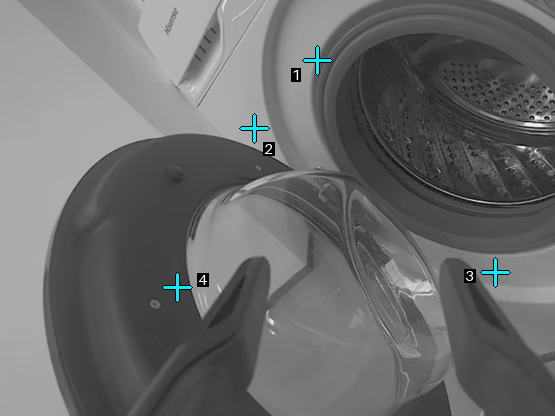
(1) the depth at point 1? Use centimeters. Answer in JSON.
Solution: {"result_cm": 46.8}
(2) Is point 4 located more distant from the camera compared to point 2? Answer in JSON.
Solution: {"result": false}
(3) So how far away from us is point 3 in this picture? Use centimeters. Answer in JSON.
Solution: {"result_cm": 54.4}
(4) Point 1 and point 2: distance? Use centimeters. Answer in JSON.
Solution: {"result_cm": 15.7}
